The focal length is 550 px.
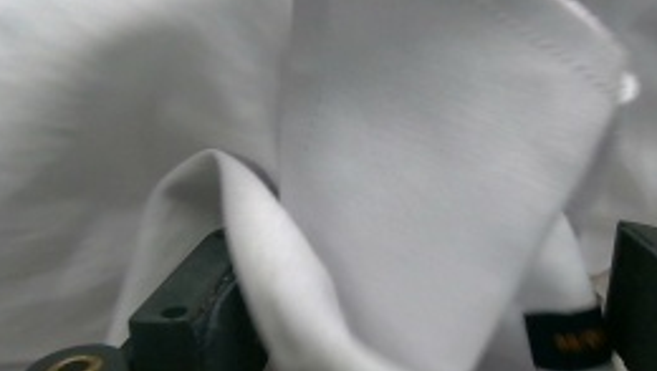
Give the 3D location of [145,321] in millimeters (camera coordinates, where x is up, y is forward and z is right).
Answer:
(-18, 72, -23)

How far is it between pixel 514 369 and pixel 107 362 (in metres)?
0.065

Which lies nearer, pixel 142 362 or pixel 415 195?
pixel 142 362

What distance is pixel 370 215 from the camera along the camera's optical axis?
114 mm

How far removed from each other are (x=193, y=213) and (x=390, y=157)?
4.5 centimetres

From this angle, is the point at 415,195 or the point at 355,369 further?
the point at 415,195

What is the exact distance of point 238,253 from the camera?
8.9cm

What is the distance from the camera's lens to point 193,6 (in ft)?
0.469

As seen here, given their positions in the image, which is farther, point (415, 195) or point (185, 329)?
point (415, 195)

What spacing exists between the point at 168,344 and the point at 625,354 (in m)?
0.074

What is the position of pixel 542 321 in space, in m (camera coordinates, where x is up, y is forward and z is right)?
(-0.024, 0.091, 0.037)

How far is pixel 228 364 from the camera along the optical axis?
8.1cm

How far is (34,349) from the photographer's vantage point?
0.159 m

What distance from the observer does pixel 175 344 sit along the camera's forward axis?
72mm

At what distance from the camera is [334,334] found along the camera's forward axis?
3.12 inches

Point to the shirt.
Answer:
[423,119]

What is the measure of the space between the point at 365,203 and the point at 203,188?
1.38 inches

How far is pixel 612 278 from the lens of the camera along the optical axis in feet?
0.311
